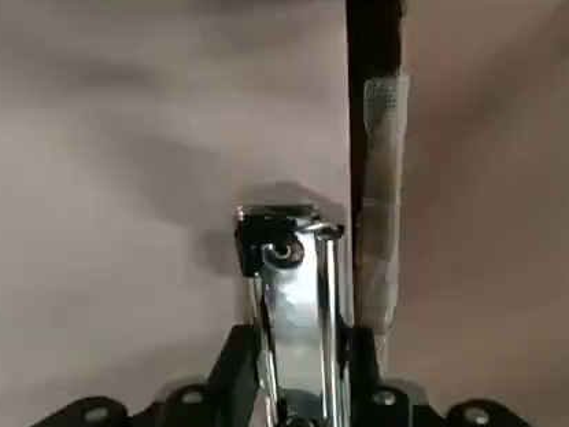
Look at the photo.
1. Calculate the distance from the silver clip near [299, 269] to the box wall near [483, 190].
Around 371 millimetres
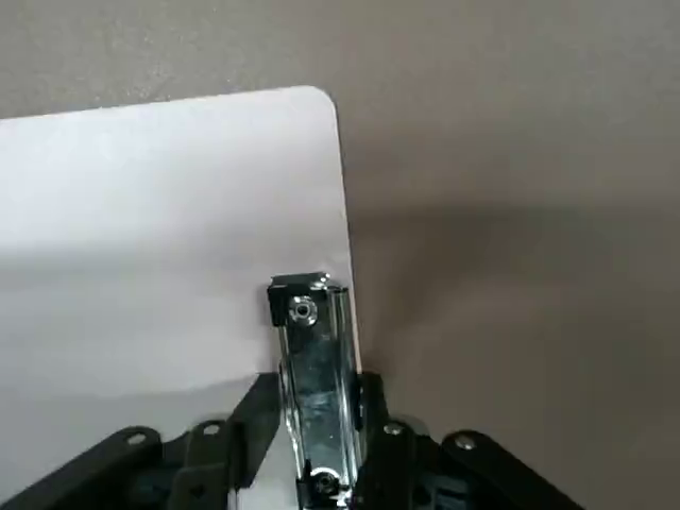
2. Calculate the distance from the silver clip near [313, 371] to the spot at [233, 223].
Around 58 millimetres
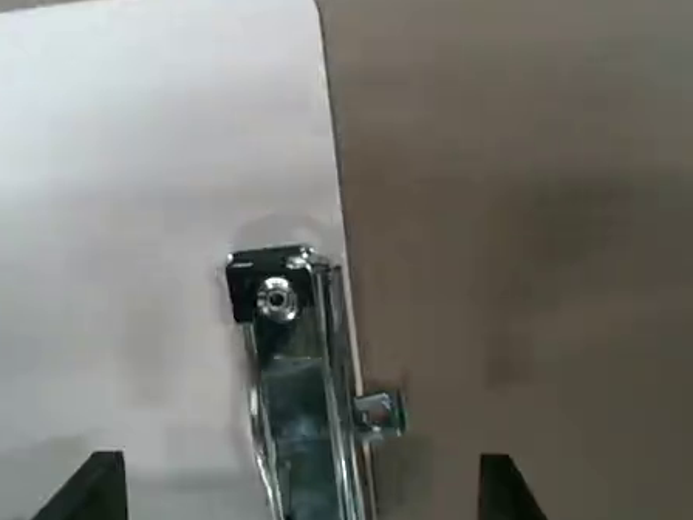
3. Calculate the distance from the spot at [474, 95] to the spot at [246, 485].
Around 120 millimetres
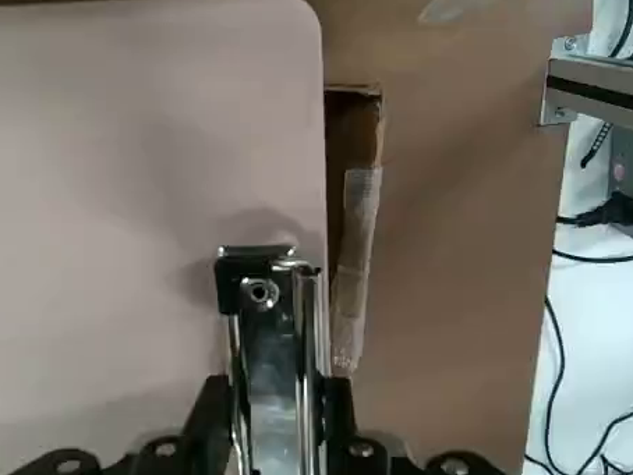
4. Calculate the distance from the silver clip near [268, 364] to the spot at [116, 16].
Around 94 millimetres
